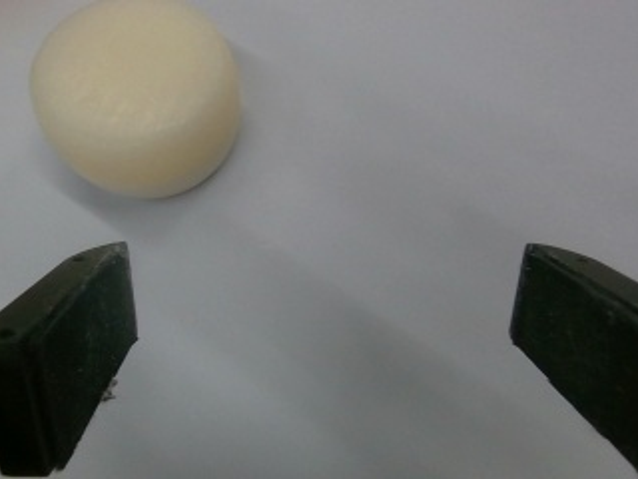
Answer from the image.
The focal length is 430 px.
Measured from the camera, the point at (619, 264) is 15.0 cm away.
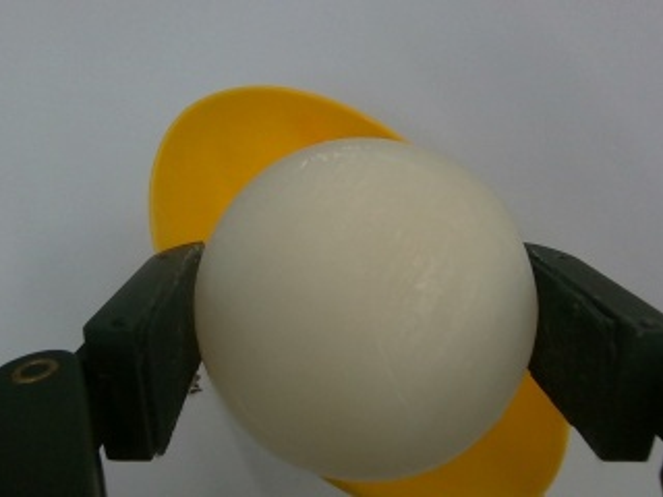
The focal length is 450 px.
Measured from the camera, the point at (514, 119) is 17.9 cm away.
